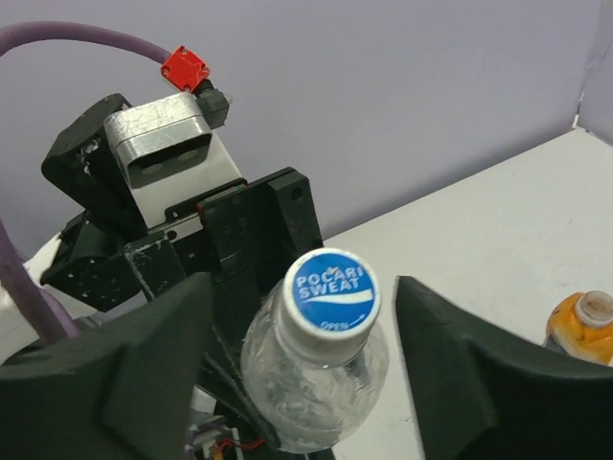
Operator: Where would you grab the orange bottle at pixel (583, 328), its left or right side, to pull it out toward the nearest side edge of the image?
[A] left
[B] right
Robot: B
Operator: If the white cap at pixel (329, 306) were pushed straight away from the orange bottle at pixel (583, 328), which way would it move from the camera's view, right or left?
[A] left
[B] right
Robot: A
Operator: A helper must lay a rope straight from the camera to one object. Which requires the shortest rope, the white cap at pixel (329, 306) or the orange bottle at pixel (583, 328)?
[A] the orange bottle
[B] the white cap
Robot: B
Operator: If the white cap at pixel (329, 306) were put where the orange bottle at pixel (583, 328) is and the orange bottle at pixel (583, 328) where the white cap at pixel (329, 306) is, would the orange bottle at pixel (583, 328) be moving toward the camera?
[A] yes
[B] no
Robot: A
